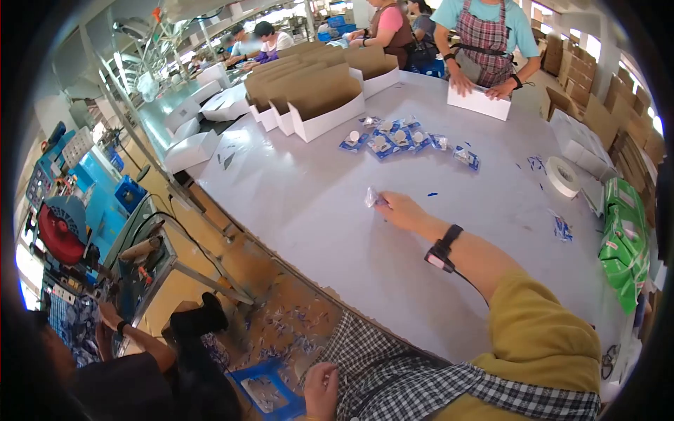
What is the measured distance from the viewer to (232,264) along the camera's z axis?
128.6 cm

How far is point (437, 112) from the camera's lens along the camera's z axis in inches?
29.54

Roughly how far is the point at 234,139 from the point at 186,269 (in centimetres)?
61.8

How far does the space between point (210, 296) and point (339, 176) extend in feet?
3.51

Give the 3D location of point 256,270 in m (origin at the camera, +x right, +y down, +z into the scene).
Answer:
(-0.561, 0.376, 1.263)

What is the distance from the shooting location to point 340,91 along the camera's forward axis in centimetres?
74.3

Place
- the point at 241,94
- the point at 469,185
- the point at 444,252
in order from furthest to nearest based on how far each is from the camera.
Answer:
1. the point at 241,94
2. the point at 469,185
3. the point at 444,252

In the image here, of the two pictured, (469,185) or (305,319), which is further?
(305,319)

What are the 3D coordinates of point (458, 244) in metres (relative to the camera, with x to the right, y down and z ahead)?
(0.206, 0.060, 0.347)

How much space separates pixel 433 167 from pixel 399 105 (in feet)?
1.23

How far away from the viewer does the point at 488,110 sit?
0.69 metres

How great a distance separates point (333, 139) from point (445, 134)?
1.302ft

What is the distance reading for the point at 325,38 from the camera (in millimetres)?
4026

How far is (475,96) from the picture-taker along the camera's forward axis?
0.68 m

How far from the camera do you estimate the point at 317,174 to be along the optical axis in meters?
0.66

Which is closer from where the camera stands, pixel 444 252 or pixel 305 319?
pixel 444 252

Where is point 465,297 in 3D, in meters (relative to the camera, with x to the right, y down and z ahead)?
(0.263, 0.188, 0.386)

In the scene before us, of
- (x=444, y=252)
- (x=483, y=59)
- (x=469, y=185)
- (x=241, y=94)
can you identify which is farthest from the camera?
(x=241, y=94)

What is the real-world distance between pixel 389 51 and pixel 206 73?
1.39 metres

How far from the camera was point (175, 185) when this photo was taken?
81.7 cm

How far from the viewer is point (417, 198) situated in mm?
558

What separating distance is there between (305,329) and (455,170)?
104.4cm
